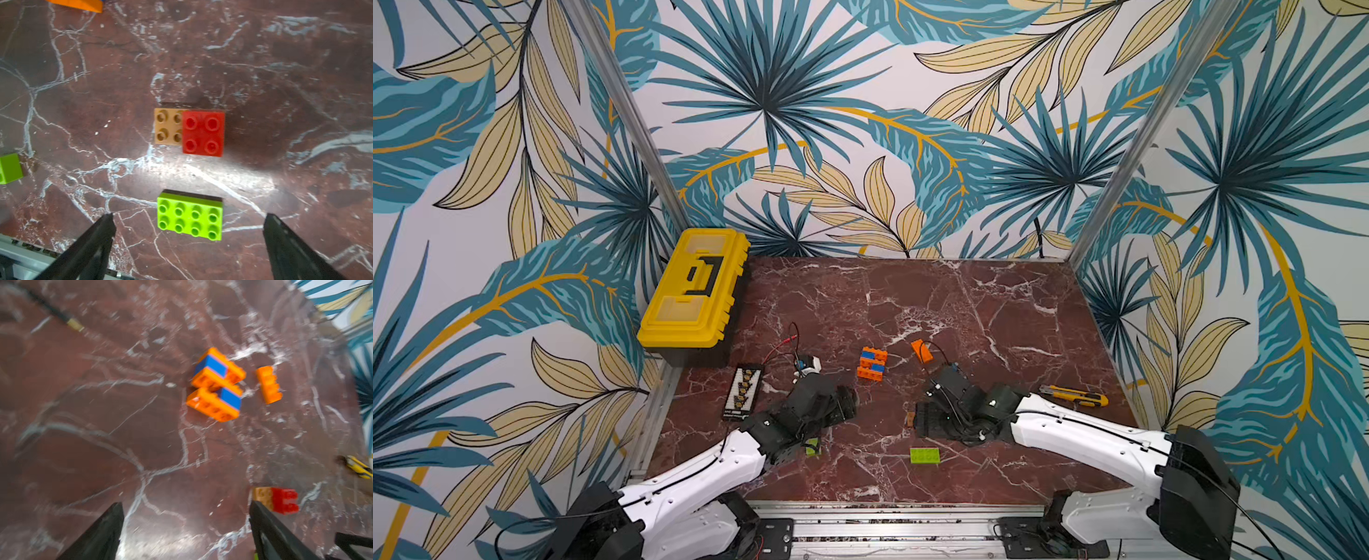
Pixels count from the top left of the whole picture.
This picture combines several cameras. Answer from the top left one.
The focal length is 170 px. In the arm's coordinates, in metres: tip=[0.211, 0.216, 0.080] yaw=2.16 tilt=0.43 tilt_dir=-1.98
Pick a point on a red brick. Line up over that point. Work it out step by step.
Red brick: at (202, 133)
Spot straight below the gripper: (207, 173)
Gap right in the image ≈ 0.001 m
Gap up in the image ≈ 0.041 m
Image right, in the arm's axes = (cos(yaw), sin(yaw)) = (cos(2.16), sin(2.16)) = (-0.556, 0.831)
Image up, in the arm's axes = (-sin(yaw), cos(yaw)) = (-0.831, -0.556)
Move = gap right · image right + gap up · image up = 0.001 · (-0.556, 0.831) + 0.041 · (-0.831, -0.556) = (-0.035, -0.022) m
Goal = tip + move = (0.211, 0.216) + (-0.035, -0.022) = (0.176, 0.194) m
Length of the move = √((-0.035)² + (-0.022)²) = 0.041 m
Lined up before moving (within 0.02 m)? 0.041 ≥ 0.02, so no
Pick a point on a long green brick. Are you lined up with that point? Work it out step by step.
Long green brick: at (191, 219)
Spot straight below the gripper: (207, 173)
Gap right in the image ≈ -0.013 m
Gap up in the image ≈ -0.042 m
Image right, in the arm's axes = (cos(yaw), sin(yaw)) = (cos(2.16), sin(2.16)) = (-0.556, 0.831)
Image up, in the arm's axes = (-sin(yaw), cos(yaw)) = (-0.831, -0.556)
Move = gap right · image right + gap up · image up = -0.013 · (-0.556, 0.831) + (-0.042) · (-0.831, -0.556) = (0.042, 0.013) m
Goal = tip + move = (0.211, 0.216) + (0.042, 0.013) = (0.253, 0.229) m
Length of the move = √(0.042² + 0.013²) = 0.044 m
Lined up (within 0.02 m)? 0.044 ≥ 0.02, so no
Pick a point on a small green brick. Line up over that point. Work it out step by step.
Small green brick: at (1, 168)
Spot straight below the gripper: (207, 173)
Gap right in the image ≈ -0.248 m
Gap up in the image ≈ -0.012 m (as if seen from straight overhead; perspective puts the point's pixel above the landing spot)
Image right, in the arm's axes = (cos(yaw), sin(yaw)) = (cos(2.16), sin(2.16)) = (-0.556, 0.831)
Image up, in the arm's axes = (-sin(yaw), cos(yaw)) = (-0.831, -0.556)
Move = gap right · image right + gap up · image up = -0.248 · (-0.556, 0.831) + (-0.012) · (-0.831, -0.556) = (0.148, -0.199) m
Goal = tip + move = (0.211, 0.216) + (0.148, -0.199) = (0.359, 0.017) m
Length of the move = √(0.148² + (-0.199)²) = 0.248 m
Lined up before moving (within 0.02 m)? 0.248 ≥ 0.02, so no
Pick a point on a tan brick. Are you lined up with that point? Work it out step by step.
Tan brick: at (165, 126)
Spot straight below the gripper: (207, 173)
Gap right in the image ≈ -0.037 m
Gap up in the image ≈ 0.042 m
Image right, in the arm's axes = (cos(yaw), sin(yaw)) = (cos(2.16), sin(2.16)) = (-0.556, 0.831)
Image up, in the arm's axes = (-sin(yaw), cos(yaw)) = (-0.831, -0.556)
Move = gap right · image right + gap up · image up = -0.037 · (-0.556, 0.831) + 0.042 · (-0.831, -0.556) = (-0.014, -0.054) m
Goal = tip + move = (0.211, 0.216) + (-0.014, -0.054) = (0.197, 0.162) m
Length of the move = √((-0.014)² + (-0.054)²) = 0.056 m
Lined up (within 0.02 m)? 0.056 ≥ 0.02, so no
